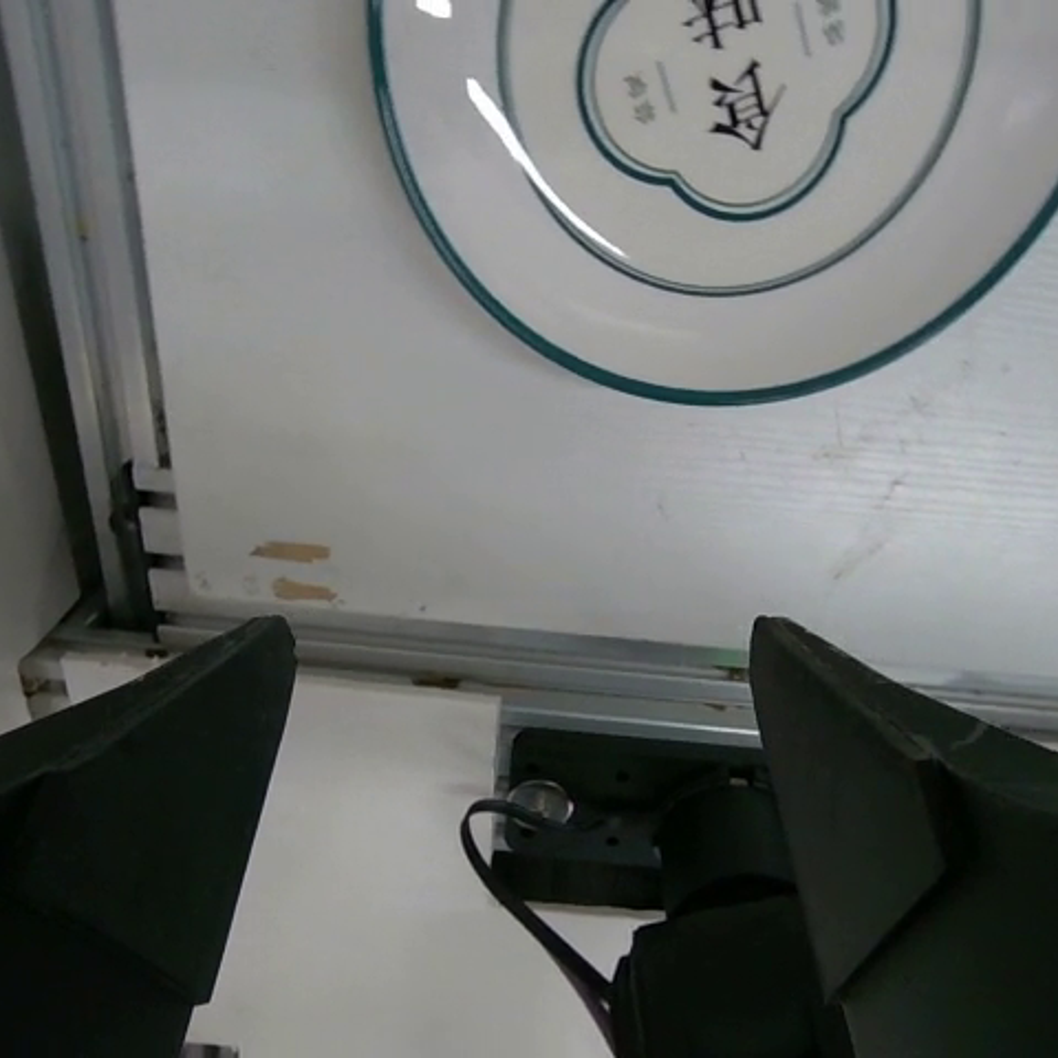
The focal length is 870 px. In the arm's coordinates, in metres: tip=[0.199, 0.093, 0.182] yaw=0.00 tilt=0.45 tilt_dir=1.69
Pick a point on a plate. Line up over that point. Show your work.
Plate: at (710, 199)
Where the gripper would land: (561, 378)
Error right in the picture ≈ 0.046 m
Error up in the picture ≈ 0.059 m
Picture right, in the arm's axes = (cos(yaw), sin(yaw)) = (cos(0.00), sin(0.00)) = (1.000, 0.000)
Picture up, in the arm's axes = (-sin(yaw), cos(yaw)) = (0.000, 1.000)
Move = error right × picture right + error up × picture up = 0.046 × (1.000, 0.000) + 0.059 × (0.000, 1.000) = (0.046, 0.059) m
Goal = tip + move = (0.199, 0.093) + (0.046, 0.059) = (0.245, 0.152) m
Length of the move = √(0.046² + 0.059²) = 0.075 m
Lined up to begin with (within 0.02 m)? 0.075 ≥ 0.02, so no
